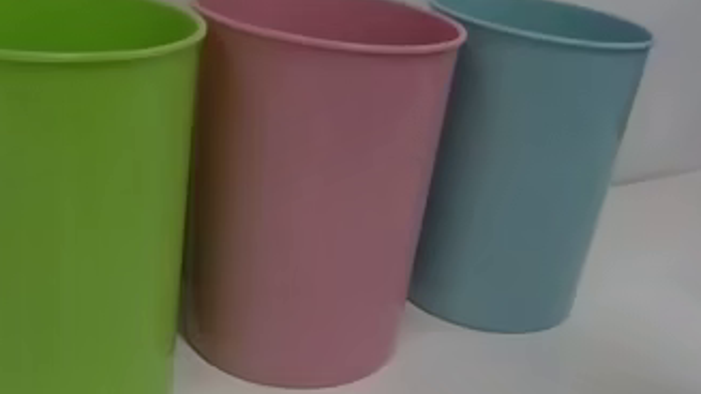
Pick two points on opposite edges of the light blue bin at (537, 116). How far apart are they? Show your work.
Real size ~ 26.7 cm
Opposite edges: (517, 330), (544, 2)
Apparent size = sqrt((544 - 517)**2 + (330 - 2)**2) = 329 px
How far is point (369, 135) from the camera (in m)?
0.472
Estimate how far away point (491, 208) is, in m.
0.600
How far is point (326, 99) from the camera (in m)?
0.455
